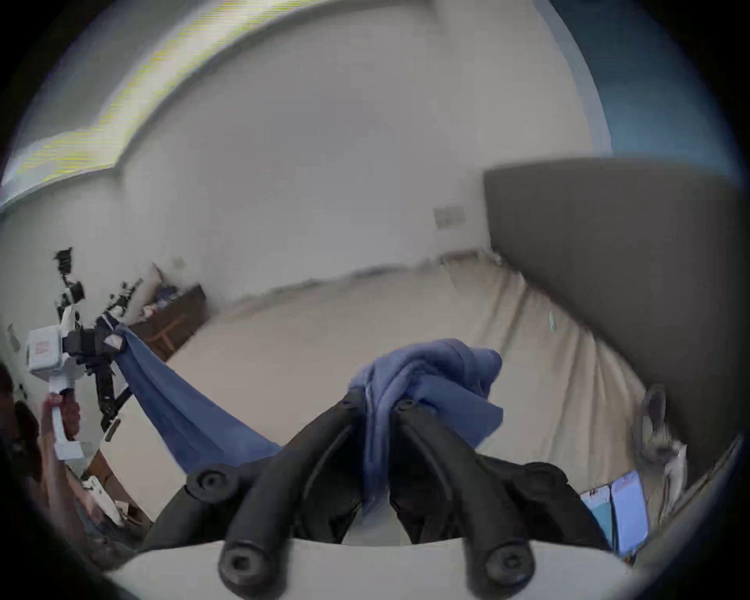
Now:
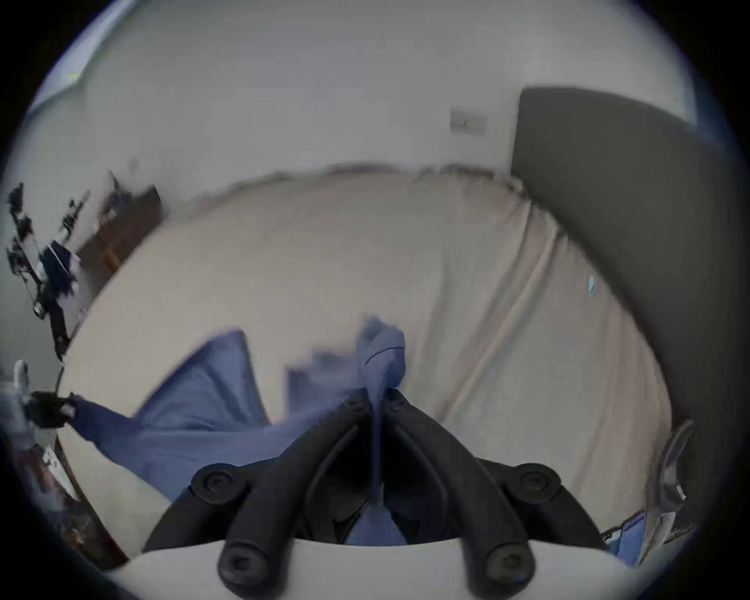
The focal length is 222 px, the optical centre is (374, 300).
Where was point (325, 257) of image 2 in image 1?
[363, 346]
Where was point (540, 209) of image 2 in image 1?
[514, 271]
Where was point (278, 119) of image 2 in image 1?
[305, 236]
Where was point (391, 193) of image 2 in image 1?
[400, 291]
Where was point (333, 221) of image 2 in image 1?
[363, 320]
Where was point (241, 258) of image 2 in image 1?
[302, 350]
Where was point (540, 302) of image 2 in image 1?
[505, 348]
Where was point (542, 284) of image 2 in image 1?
[508, 335]
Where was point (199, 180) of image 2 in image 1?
[241, 283]
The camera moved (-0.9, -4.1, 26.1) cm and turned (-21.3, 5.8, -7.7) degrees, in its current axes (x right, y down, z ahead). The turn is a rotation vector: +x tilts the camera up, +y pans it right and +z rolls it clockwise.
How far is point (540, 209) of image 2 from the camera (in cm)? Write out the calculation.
Match in image 1: (514, 271)
Lens distortion: too large to triangulate
Estimated depth ≈ 66.2 cm
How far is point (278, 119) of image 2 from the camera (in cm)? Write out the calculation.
Match in image 1: (305, 236)
Lens distortion: too large to triangulate
Estimated depth ≈ 77.2 cm
